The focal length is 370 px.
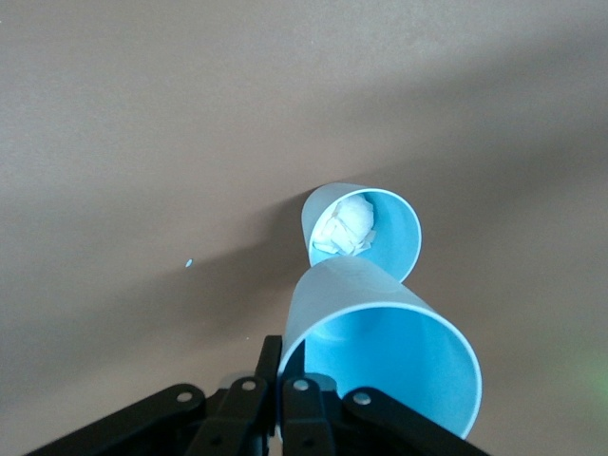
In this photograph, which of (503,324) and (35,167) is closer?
(35,167)

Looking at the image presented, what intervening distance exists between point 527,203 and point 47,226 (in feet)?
1.354

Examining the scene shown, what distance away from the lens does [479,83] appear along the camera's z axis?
0.305m

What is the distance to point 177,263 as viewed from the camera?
302mm

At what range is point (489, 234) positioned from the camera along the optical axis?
350 mm

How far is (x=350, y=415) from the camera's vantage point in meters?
0.106

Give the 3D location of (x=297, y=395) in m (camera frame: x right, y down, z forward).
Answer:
(-0.003, 0.050, 0.113)

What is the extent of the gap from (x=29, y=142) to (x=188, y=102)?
4.46 inches

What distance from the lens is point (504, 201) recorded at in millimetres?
343

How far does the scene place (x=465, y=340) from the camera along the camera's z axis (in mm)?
128

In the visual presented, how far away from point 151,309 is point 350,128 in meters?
0.223

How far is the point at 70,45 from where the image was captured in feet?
0.801

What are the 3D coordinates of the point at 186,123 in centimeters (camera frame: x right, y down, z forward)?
(-8.9, -8.0, 27.2)

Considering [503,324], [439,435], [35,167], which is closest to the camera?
[439,435]

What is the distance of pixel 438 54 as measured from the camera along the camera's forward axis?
0.957ft

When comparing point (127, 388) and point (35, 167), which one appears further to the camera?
point (127, 388)

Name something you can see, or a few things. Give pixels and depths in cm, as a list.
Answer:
- blue cup (380,347): 19.3 cm

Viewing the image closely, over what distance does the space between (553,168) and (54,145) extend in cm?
41.9
